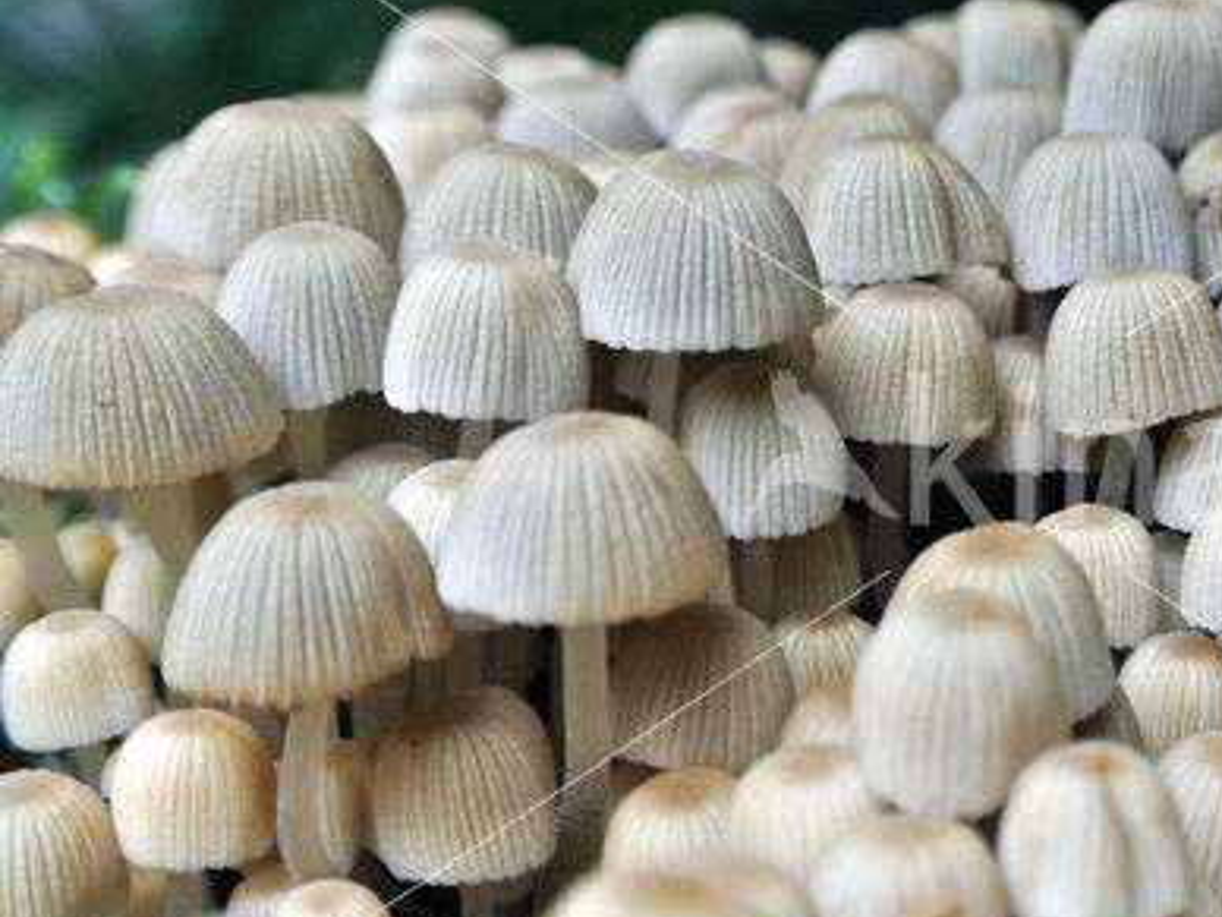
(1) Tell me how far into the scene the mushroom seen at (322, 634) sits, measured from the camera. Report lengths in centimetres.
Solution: 13.2
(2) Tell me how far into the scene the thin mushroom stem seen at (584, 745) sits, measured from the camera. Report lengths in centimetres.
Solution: 14.1
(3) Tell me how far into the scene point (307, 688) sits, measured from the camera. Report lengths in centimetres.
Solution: 13.2
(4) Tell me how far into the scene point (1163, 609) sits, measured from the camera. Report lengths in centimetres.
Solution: 15.1
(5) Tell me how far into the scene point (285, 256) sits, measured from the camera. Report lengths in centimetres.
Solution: 15.0
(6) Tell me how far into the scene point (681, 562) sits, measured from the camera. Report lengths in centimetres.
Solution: 13.3
